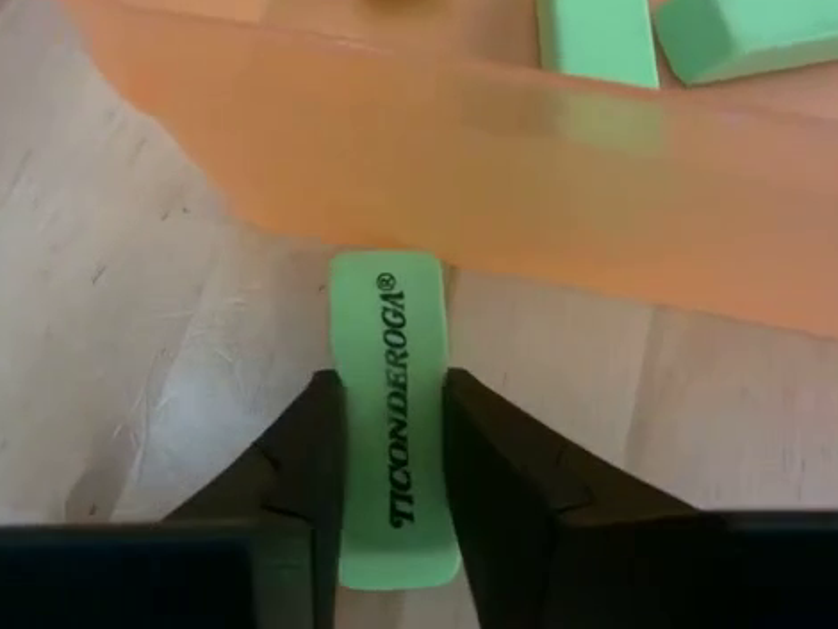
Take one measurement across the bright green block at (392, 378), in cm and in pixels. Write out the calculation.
Actual size ≈ 5.6 cm
Edges: (388, 252), (401, 588)
Size in the image = √((401 - 388)² + (588 - 252)²) = 336 px
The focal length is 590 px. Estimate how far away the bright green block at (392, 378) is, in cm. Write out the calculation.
Distance = focal length × actual size / size in the image = 590 × 5.6 / 336 = 9.8 cm
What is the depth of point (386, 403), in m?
0.098
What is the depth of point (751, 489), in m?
0.107
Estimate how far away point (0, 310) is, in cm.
11.0
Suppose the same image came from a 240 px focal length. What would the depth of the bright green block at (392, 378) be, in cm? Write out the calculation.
Distance = focal length × actual size / size in the image = 240 × 5.6 / 336 = 4.0 cm
